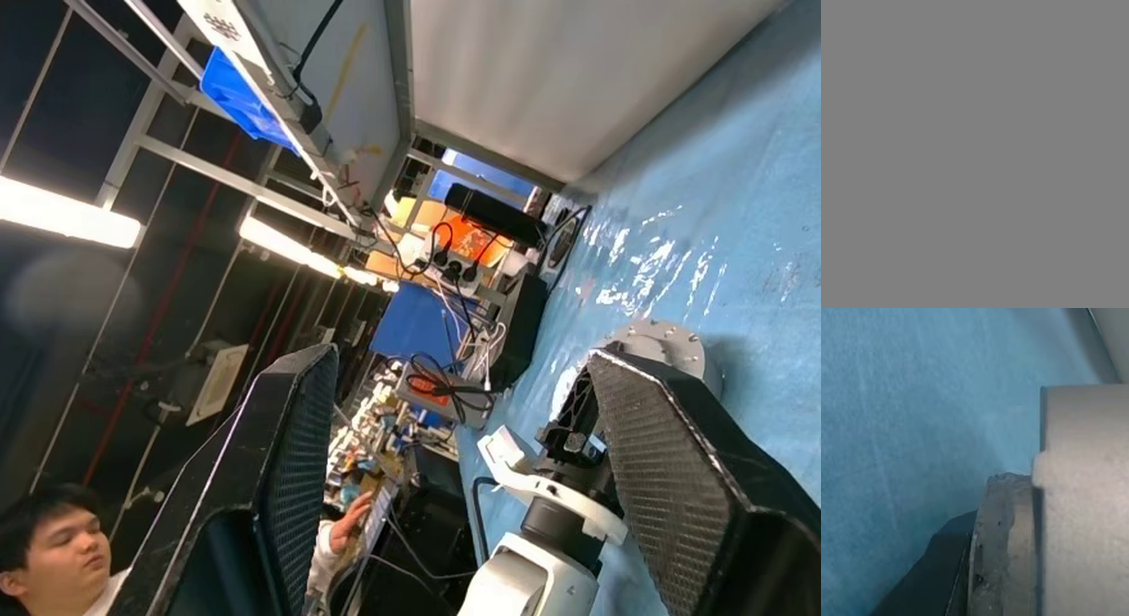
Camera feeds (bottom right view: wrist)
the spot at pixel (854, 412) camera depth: 0.114 m.
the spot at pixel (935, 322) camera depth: 0.180 m.
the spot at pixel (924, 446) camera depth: 0.133 m.
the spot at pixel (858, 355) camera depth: 0.126 m.
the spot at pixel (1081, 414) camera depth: 0.071 m.
